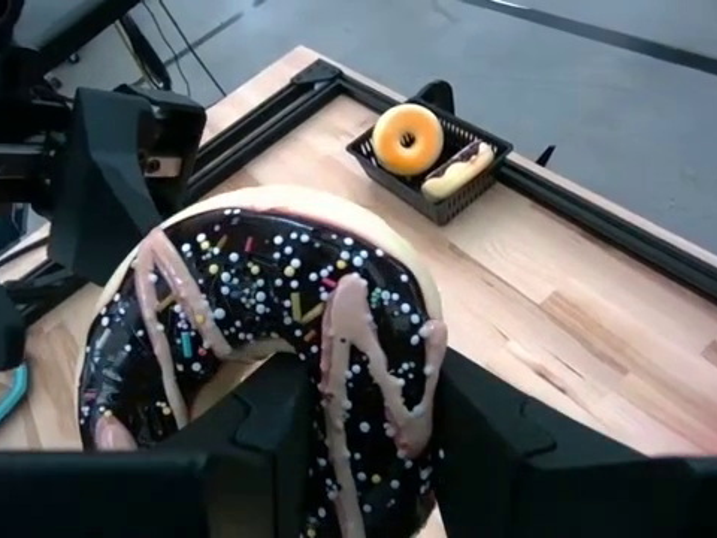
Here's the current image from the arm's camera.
What is the depth value of the spot at pixel (x=492, y=94) (cm)? Round it. Say it as you would aloud.
two hundred three centimetres
Need depth of the spot at pixel (x=181, y=235) from the camera. Use cm. Round it. Say it as you would aloud.
nine centimetres
Judging from the image, how far is the spot at pixel (x=492, y=94) from the spot at pixel (x=444, y=292) (cm)? Round it. Say it as you would aloud.
one hundred seventy-four centimetres
Camera-to-spot at pixel (x=188, y=57) range (cm)? Round it. Say it as you would aloud.
two hundred eighty-two centimetres
